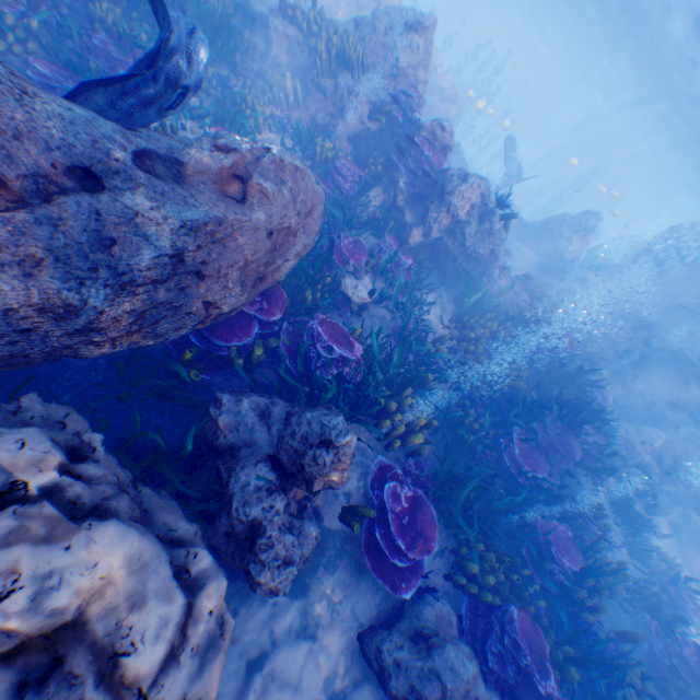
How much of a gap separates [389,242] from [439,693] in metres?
7.85

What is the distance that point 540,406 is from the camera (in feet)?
27.4

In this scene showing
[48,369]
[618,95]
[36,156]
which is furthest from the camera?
[618,95]

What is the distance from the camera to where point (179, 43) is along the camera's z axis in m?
4.35

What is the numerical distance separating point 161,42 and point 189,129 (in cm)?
415

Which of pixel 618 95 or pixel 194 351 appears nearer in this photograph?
pixel 194 351

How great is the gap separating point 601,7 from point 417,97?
89.0 feet

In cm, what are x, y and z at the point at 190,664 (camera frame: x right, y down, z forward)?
(-93, 183, 204)

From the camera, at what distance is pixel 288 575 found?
3.60 meters

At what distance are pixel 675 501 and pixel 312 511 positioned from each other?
16990mm

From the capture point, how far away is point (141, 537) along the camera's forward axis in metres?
2.00

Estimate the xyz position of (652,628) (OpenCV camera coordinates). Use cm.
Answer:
(745, 686, 862)

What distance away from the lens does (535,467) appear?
24.2ft

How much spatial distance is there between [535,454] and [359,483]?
436cm

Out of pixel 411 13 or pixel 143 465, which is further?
pixel 411 13

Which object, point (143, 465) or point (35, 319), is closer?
point (35, 319)

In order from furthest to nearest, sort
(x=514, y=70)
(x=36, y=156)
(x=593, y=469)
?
(x=514, y=70), (x=593, y=469), (x=36, y=156)

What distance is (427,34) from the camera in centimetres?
1027

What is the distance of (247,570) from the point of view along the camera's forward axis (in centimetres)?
352

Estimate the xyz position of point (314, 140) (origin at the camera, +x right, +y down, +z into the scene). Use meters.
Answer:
(-0.96, -5.64, 9.43)

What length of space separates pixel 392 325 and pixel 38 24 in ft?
28.9

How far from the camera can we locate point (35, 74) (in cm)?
617

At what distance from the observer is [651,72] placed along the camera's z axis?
952 inches
